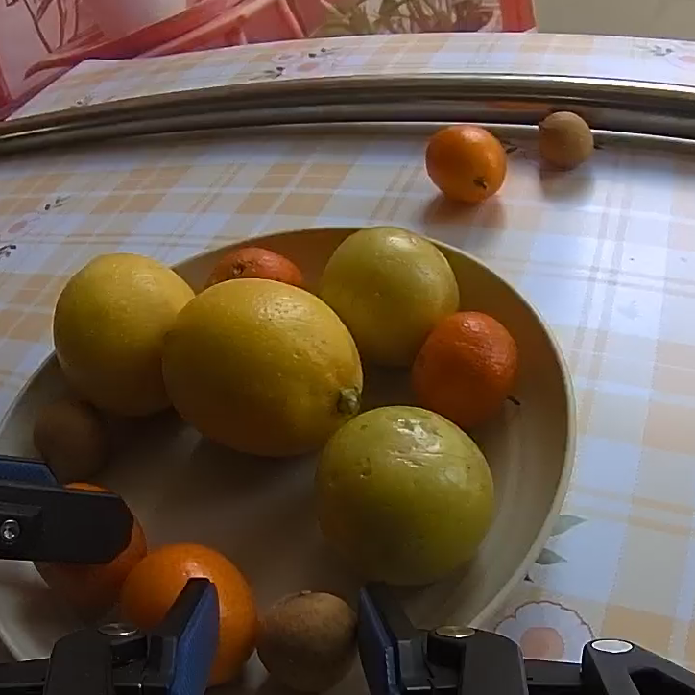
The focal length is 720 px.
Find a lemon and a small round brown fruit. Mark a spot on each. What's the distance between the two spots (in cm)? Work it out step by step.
Lemon: pixel (261, 365), depth ≈ 20.0 cm
Small round brown fruit: pixel (565, 139), depth ≈ 29.3 cm
Gap in the image plane ≈ 17.8 cm
Depth gap = 29.3 − 20.0 = 9.3 cm
Straight-line distance = √(gap in the image plane² + depth gap²) = √(17.8² + 9.3²) = 20.1 cm
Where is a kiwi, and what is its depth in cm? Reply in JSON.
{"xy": [309, 630], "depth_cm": 14.0}
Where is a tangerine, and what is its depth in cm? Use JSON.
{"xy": [240, 616], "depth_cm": 15.5}
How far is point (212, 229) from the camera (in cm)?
35.0
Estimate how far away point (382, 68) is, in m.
0.43
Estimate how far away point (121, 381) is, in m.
0.24
